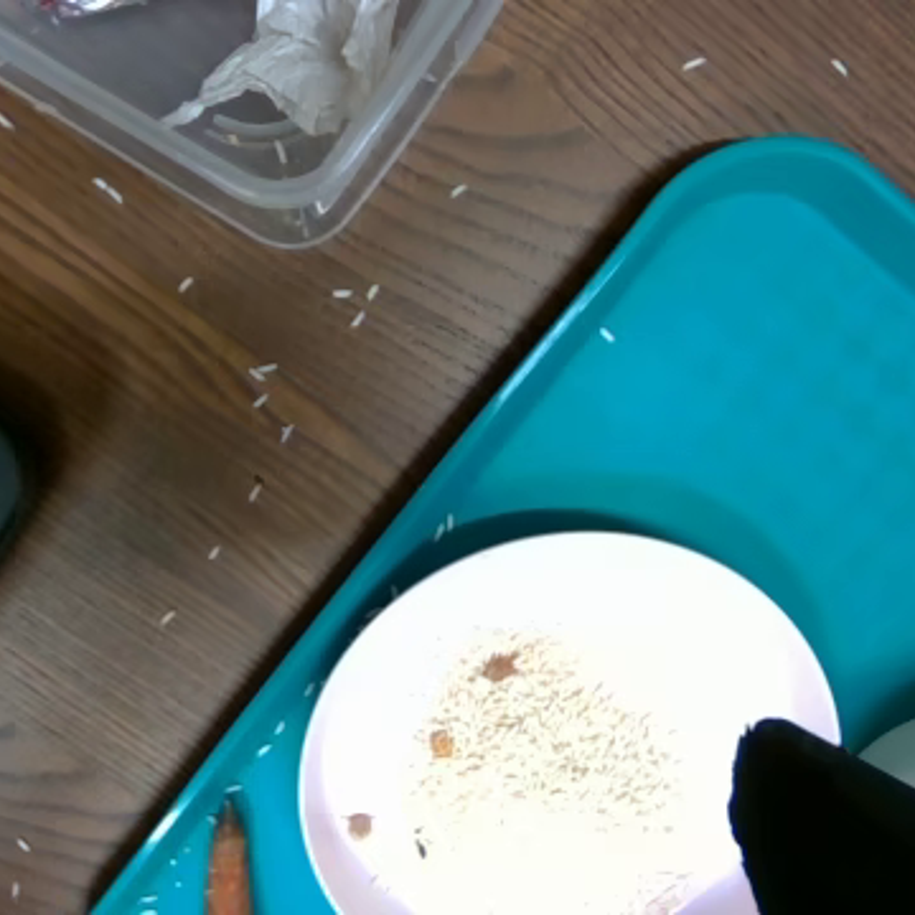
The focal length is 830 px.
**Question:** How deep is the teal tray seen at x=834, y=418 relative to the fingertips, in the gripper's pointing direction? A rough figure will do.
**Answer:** 19 centimeters.

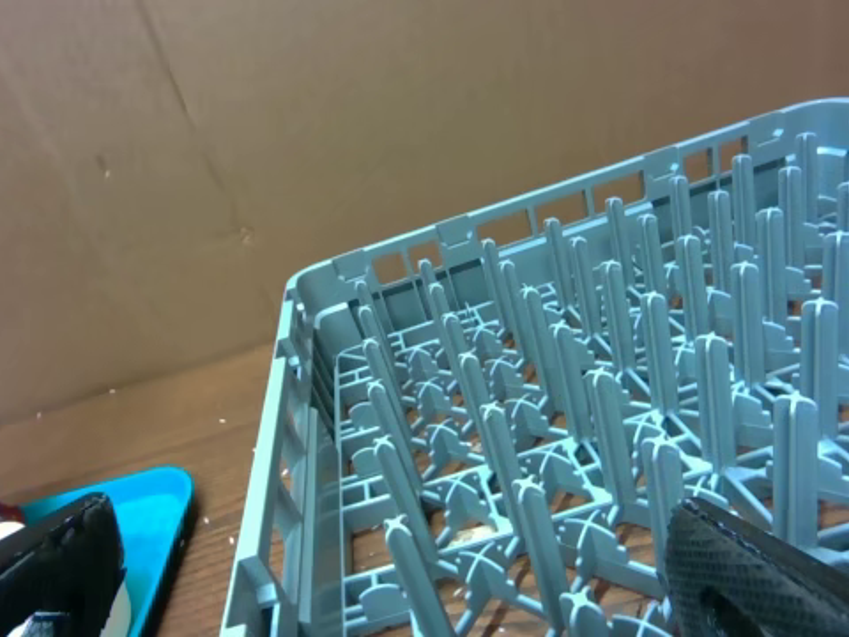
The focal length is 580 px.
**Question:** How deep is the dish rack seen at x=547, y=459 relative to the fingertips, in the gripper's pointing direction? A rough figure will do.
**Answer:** 18 centimeters.

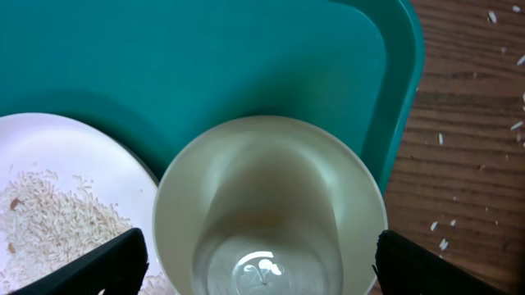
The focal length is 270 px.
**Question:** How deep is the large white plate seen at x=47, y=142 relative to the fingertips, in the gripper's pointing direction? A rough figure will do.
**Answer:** 9 centimeters.

